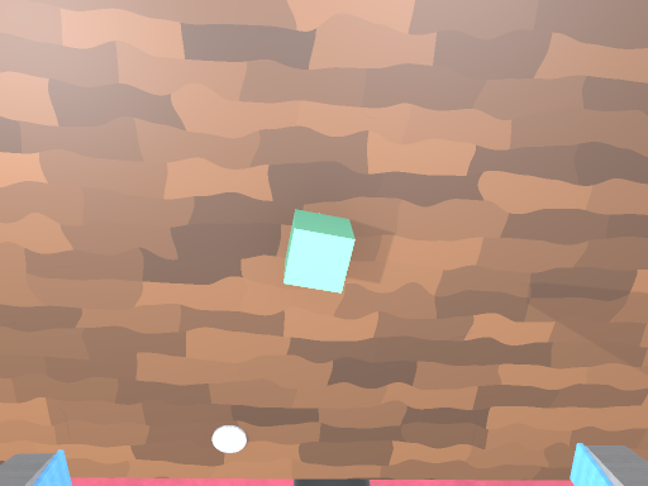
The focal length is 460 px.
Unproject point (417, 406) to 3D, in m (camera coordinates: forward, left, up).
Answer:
(0.319, -0.065, -0.114)

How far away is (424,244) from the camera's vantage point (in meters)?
0.273

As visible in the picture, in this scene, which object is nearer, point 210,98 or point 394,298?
point 210,98

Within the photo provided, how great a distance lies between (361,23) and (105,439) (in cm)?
31.1

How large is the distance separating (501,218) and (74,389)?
29.1 cm

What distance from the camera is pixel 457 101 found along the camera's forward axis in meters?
0.242

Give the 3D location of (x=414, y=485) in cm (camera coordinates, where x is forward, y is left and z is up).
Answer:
(130.8, -25.8, -69.0)

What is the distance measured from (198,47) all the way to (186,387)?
20.9 cm

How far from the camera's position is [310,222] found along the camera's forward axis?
245 millimetres

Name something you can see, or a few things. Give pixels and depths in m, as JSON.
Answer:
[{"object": "coin", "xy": [229, 438], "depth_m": 0.319}, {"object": "block", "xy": [318, 251], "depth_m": 0.237}]

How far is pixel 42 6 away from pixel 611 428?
438 mm

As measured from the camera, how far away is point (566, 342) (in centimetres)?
30.4

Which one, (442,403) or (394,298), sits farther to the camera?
(442,403)

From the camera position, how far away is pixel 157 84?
232mm

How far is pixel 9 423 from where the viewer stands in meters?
0.308

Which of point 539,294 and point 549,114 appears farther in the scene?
point 539,294

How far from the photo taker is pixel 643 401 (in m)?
0.326

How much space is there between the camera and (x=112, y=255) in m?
0.266
